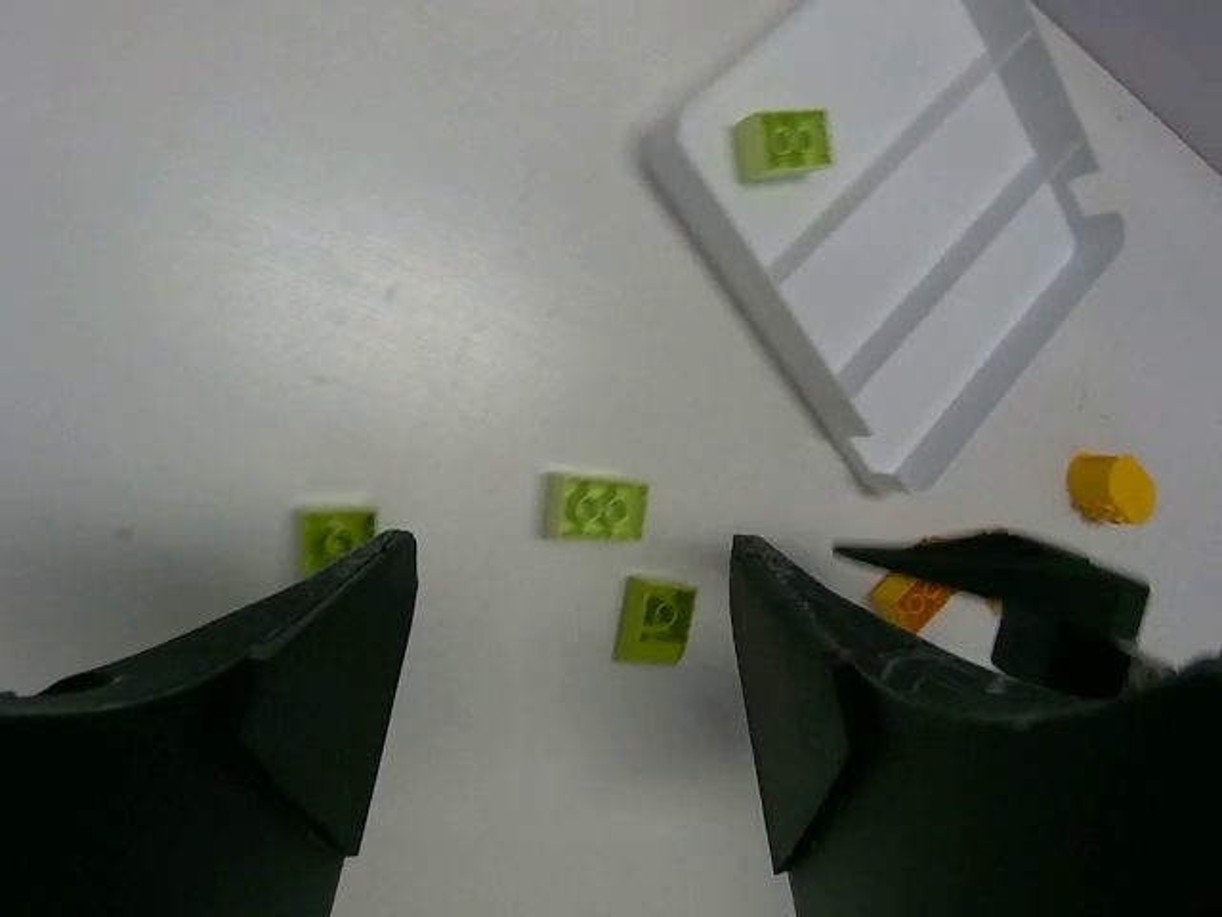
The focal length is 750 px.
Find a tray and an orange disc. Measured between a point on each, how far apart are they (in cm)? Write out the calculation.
Tray: at (953, 285), depth ≈ 49.4 cm
Orange disc: at (1108, 488), depth ≈ 53.5 cm
Difference in the image plane ≈ 18.9 cm
Depth difference = 53.5 − 49.4 = 4.1 cm
Distance = √(difference in the image plane² + depth difference²) = √(18.9² + 4.1²) = 19.3 cm
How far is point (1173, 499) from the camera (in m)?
0.62
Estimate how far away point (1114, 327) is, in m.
0.57
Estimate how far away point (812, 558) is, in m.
0.46
